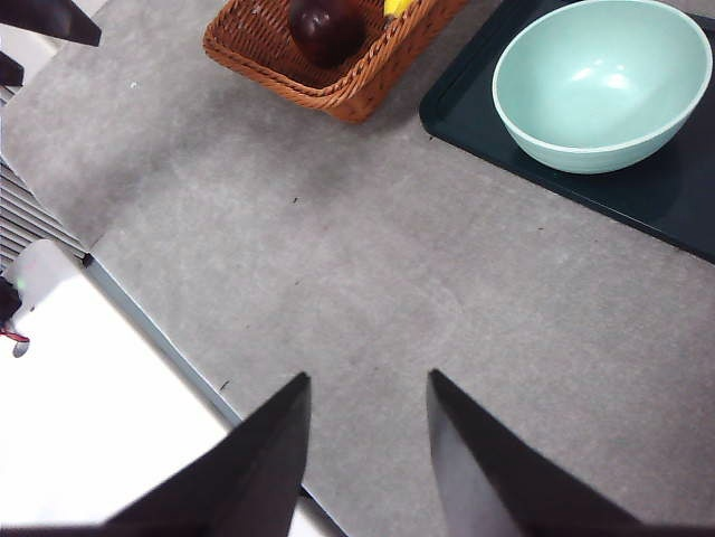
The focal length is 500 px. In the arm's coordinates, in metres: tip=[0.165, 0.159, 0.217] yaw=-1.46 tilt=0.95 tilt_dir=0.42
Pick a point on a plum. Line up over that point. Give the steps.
Plum: at (326, 27)
Spot straight below the gripper: (499, 483)
Offset right in the picture ~ -0.092 m
Offset up in the picture ~ 0.353 m
Picture right, in the arm's axes = (cos(yaw), sin(yaw)) = (cos(-1.46), sin(-1.46)) = (0.111, -0.994)
Picture up, in the arm's axes = (-sin(yaw), cos(yaw)) = (0.994, 0.111)
Move = offset right * picture right + offset up * picture up = -0.092 * (0.111, -0.994) + 0.353 * (0.994, 0.111) = (0.341, 0.131) m
Target = tip + move = (0.165, 0.159) + (0.341, 0.131) = (0.506, 0.290) m
Length of the move = sqrt(0.341**2 + 0.131**2) = 0.365 m
Lined up before moving (within 0.02 m)? 0.365 >= 0.02, so no
